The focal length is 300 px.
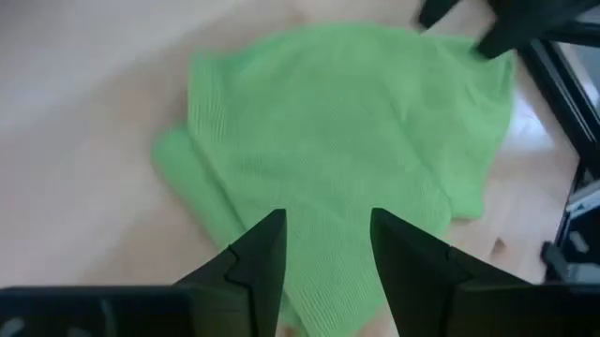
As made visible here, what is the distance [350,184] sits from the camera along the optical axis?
0.225 m

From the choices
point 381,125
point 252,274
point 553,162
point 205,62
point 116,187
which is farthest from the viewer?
point 553,162

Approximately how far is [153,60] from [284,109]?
89mm

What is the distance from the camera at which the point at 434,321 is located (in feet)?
0.215

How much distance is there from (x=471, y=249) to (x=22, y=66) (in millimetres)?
369

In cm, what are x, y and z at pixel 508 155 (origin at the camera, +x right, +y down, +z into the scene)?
(24.9, -1.9, 36.3)

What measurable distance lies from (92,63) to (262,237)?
0.535 feet

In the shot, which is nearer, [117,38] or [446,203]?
[117,38]

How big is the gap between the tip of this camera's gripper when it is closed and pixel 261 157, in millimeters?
102

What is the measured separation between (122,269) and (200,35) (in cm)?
15.4

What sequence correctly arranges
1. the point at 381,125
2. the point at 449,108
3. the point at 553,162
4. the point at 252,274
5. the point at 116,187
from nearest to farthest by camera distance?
1. the point at 252,274
2. the point at 116,187
3. the point at 381,125
4. the point at 449,108
5. the point at 553,162

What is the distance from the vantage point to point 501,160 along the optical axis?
1.159 ft

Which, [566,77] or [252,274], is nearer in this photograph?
[252,274]

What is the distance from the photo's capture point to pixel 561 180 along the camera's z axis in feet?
1.372

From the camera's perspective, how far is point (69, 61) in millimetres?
167

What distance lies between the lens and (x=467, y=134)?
30.0cm

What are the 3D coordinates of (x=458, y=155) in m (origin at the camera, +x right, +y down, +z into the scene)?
(0.149, -0.015, 0.288)

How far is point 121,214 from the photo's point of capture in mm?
166

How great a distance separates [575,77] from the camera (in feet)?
1.485

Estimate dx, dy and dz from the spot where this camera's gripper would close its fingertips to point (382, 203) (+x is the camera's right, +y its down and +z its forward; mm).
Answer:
(51, 6, 123)

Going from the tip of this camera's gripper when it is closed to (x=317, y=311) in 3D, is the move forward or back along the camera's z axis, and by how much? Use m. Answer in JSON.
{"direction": "forward", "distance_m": 0.069}

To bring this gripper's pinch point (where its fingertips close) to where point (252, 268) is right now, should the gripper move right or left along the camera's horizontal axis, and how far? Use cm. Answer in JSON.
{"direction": "left", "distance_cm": 2.1}

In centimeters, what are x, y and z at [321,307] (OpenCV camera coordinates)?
(1.1, 8.2, 18.1)

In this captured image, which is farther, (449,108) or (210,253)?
(449,108)

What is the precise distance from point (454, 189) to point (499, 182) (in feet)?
0.359

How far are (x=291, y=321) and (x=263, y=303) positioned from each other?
0.131m

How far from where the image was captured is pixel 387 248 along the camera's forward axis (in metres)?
0.089
